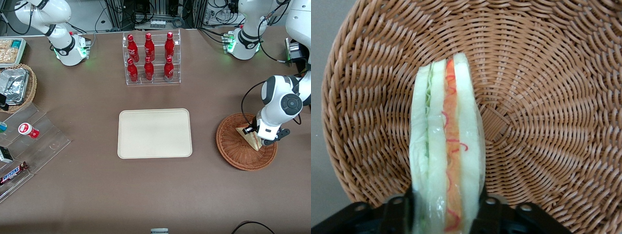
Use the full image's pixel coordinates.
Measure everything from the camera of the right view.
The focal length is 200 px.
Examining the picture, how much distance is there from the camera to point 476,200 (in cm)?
12.5

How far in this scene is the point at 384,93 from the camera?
0.203 m

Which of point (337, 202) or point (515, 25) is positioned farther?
point (337, 202)

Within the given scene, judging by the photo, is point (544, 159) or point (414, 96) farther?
point (544, 159)

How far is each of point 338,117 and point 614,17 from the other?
0.238 meters

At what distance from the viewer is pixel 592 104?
0.197m

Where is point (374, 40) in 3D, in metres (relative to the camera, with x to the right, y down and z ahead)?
(-0.077, -0.064, 0.169)

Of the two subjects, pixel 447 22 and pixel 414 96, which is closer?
pixel 414 96

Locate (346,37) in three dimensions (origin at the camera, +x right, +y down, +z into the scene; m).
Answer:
(-0.094, -0.062, 0.156)

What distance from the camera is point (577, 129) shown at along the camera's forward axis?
0.200m

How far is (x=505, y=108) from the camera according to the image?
0.666 ft

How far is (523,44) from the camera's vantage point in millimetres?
190

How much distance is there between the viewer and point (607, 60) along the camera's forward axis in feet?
0.577

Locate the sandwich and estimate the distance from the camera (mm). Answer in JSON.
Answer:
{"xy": [445, 148], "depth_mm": 134}

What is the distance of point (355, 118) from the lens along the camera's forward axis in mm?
185

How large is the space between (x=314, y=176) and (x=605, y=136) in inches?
13.04

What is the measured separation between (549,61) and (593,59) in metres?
0.039
